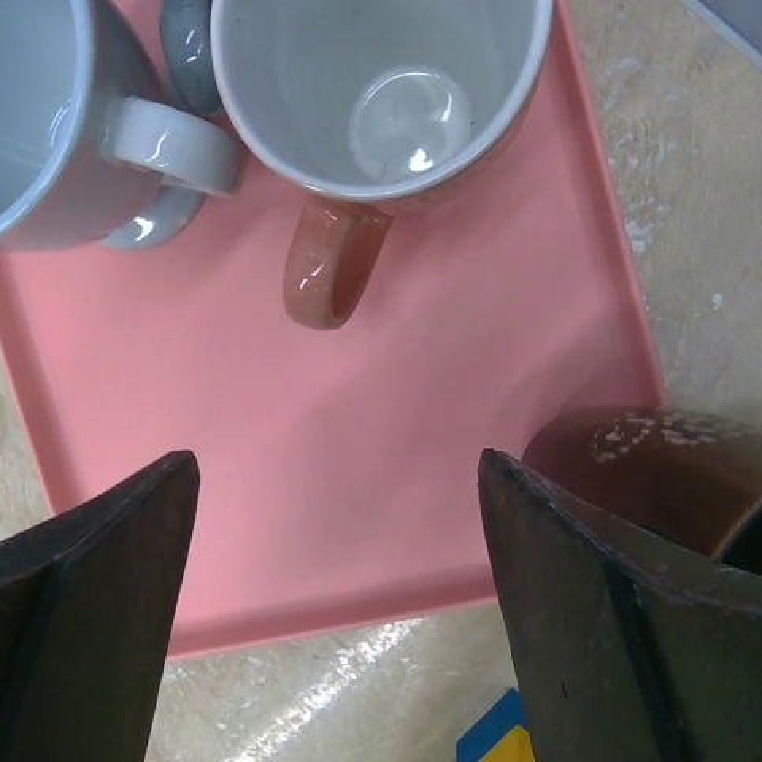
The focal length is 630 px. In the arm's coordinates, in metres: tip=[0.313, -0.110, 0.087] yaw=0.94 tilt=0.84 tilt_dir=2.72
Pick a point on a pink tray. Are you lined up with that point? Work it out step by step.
Pink tray: at (340, 440)
Where the gripper would land if lowered straight down: (383, 428)
Error right in the image ~ -0.016 m
Error up in the image ~ -0.005 m
Image right, in the arm's axes = (cos(yaw), sin(yaw)) = (cos(0.94), sin(0.94)) = (0.590, 0.808)
Image up, in the arm's axes = (-sin(yaw), cos(yaw)) = (-0.808, 0.590)
Move = error right * image right + error up * image up = -0.016 * (0.590, 0.808) + (-0.005) * (-0.808, 0.590) = (-0.005, -0.016) m
Goal = tip + move = (0.313, -0.110) + (-0.005, -0.016) = (0.308, -0.126) m
Length of the move = sqrt((-0.005)**2 + (-0.016)**2) = 0.017 m
Lined up (within 0.02 m)? 0.017 < 0.02, so yes
